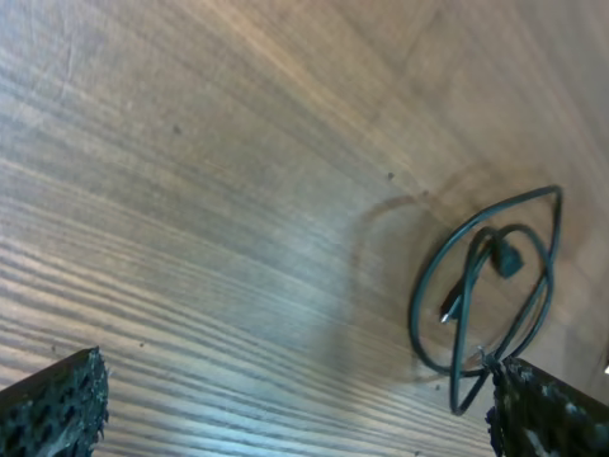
Prompt: How much deeper does the surface at (251,386) sit in the image than the surface at (226,179)?
1: 5.5 in
2: 3.4 in
3: 2.2 in
4: 1.4 in
Response: 4: 1.4 in

Prompt: How much distance separates the camera from the surface at (3,145)?
1: 1.3 in
2: 2.8 in
3: 13.0 in
4: 6.0 in
Response: 4: 6.0 in

Prompt: Identify the one closer to the camera: the surface at (596,80) or the surface at (242,56).
1: the surface at (242,56)
2: the surface at (596,80)
Response: 1: the surface at (242,56)

Prompt: Compute the depth of the surface at (225,309) in camera coordinates.
1: 8.5 in
2: 14.7 in
Response: 1: 8.5 in

